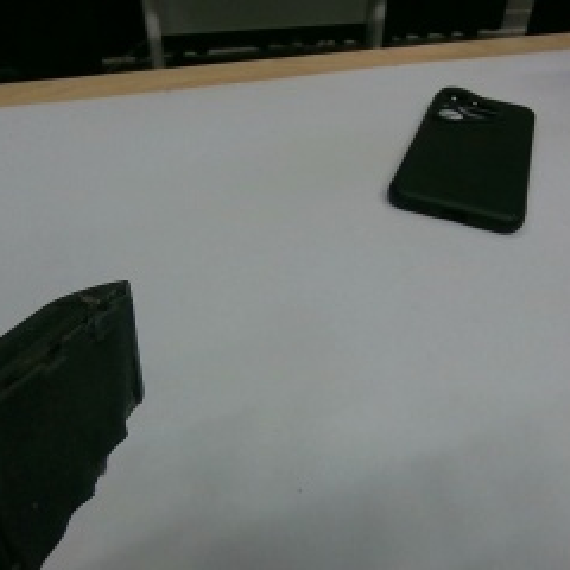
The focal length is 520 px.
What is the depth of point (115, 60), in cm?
182.0
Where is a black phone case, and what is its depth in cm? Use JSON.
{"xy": [461, 181], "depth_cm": 30.2}
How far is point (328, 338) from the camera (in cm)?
21.7
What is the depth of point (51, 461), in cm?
6.7
